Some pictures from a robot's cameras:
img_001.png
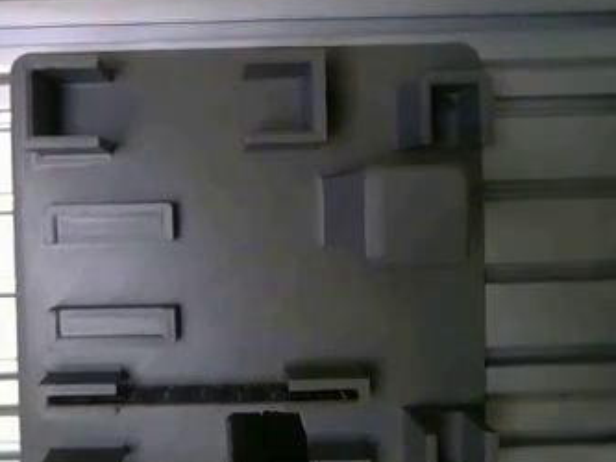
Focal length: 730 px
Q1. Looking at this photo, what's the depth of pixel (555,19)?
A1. 35.8 centimeters.

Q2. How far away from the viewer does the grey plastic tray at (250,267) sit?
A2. 33.6 centimeters.

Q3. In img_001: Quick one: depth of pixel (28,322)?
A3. 32.3 centimeters.

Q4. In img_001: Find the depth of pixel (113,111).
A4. 32.6 centimeters.

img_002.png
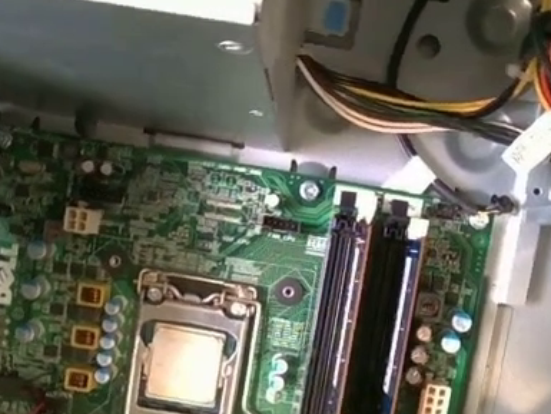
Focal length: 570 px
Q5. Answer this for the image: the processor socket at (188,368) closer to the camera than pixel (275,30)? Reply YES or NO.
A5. NO.

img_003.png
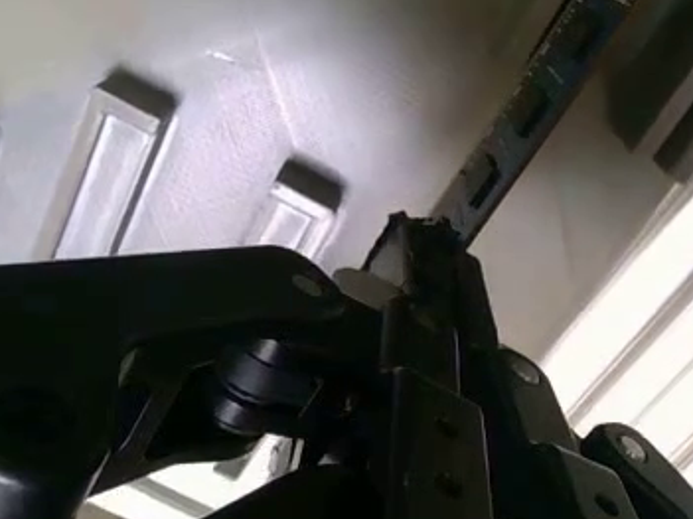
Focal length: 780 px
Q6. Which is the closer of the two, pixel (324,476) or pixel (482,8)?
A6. Pixel (324,476).

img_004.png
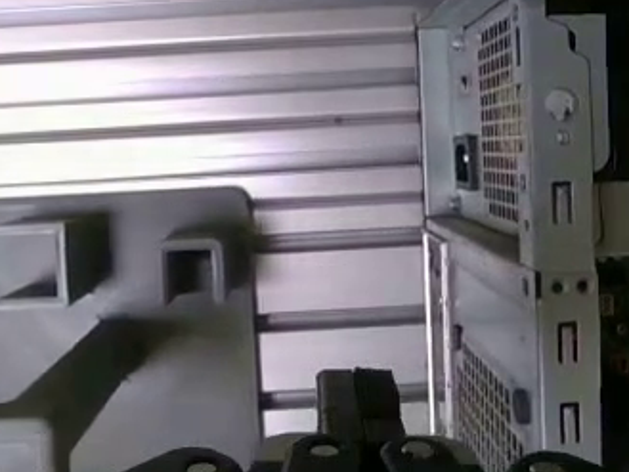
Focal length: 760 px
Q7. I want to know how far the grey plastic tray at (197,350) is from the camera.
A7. 37.6 centimeters.

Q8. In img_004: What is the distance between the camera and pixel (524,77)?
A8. 20.3 centimeters.

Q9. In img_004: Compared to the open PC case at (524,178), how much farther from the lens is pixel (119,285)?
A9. 16.1 centimeters.

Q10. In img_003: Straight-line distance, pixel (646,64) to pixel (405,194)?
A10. 6.6 centimeters.

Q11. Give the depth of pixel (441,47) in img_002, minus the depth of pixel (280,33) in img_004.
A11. -11.3 centimeters.

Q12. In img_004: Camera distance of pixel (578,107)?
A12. 20.3 centimeters.

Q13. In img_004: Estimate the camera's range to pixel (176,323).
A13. 37.4 centimeters.

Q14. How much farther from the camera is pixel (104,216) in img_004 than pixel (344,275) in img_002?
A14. 13.7 centimeters.

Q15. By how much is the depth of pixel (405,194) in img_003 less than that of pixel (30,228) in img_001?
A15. 11.9 centimeters.

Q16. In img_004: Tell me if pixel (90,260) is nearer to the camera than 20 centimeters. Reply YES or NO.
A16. NO.

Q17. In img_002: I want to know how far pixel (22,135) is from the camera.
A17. 24.8 centimeters.

